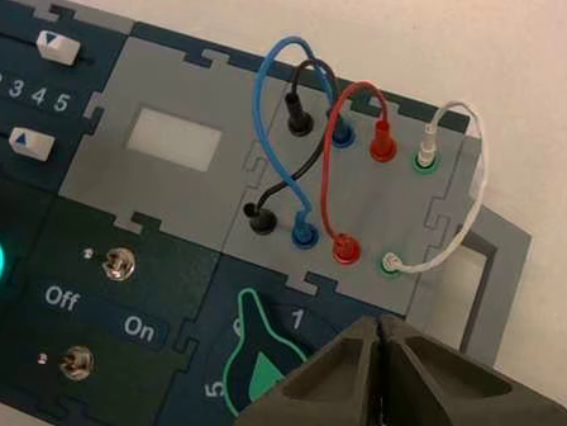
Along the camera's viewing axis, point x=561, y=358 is 305 millimetres out.
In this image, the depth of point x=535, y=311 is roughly 315 millimetres.
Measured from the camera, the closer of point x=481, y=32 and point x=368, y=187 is point x=368, y=187.
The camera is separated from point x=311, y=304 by 266 millimetres.
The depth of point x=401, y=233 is 265 millimetres.
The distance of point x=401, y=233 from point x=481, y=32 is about 189 millimetres.
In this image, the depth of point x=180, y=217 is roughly 291 millimetres.
